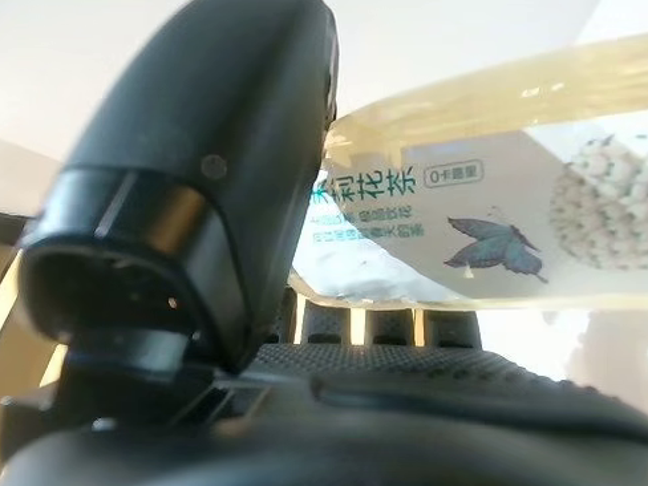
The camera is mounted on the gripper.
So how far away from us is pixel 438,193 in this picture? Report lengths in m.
0.086
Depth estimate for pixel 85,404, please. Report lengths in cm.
5.3
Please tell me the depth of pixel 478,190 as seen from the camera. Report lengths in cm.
8.5
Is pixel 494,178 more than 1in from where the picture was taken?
yes
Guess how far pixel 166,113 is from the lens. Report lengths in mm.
53
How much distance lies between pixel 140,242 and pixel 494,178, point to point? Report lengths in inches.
2.7
